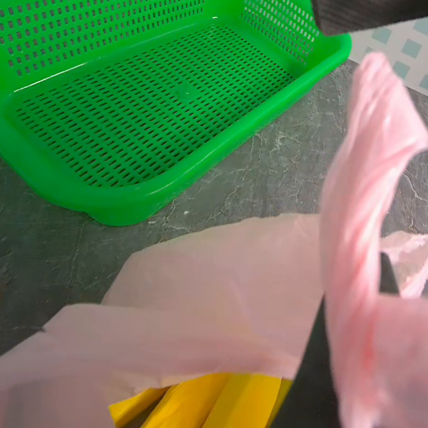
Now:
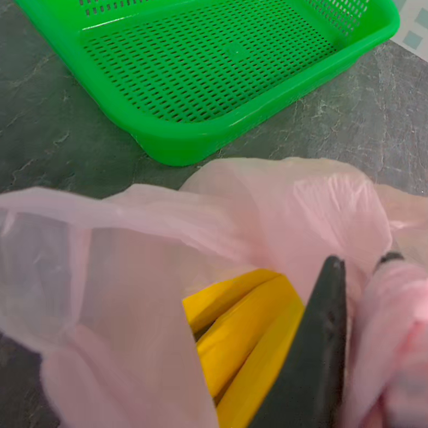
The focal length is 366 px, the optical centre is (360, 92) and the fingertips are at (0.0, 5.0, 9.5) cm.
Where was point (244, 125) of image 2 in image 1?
[198, 171]
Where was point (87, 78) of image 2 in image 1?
[11, 154]
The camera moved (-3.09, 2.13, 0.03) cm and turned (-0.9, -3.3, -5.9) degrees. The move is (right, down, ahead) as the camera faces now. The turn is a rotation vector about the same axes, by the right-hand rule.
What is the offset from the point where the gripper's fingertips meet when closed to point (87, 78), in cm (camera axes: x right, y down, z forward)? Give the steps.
Same point in image 1: (11, 154)
Lens distortion: small
With the camera's turn undone = (11, 154) rotated by (0.9, 3.3, 5.9) degrees = (46, 112)
Parallax in x = 46 − 87 = -41 px
Pixels from centre = 46 − 360 = -314 px
Depth = (focal length × move right − pixels from centre × move ahead) / parallax = (366 × (-3.09) − (-314) × 0.03) / (-41) = (-1130.94 − (-9.42)) / (-41) = -1121.52 / (-41) = 27.4 cm
Right of the camera = (x − centre x) × depth / focal length = (87 − 360) × 27.4 / 366 = -20.4 cm
Down from the camera = (y − centre y) × depth / focal length = (78 − 92) × 27.4 / 366 = -1.0 cm
Offset = (right, down, depth) − fingertips = (-20.4, -1.0, 27.4) − (0.0, 5.0, 9.5) = (-20.4, -6.0, 17.9) cm
Between the fingers? no
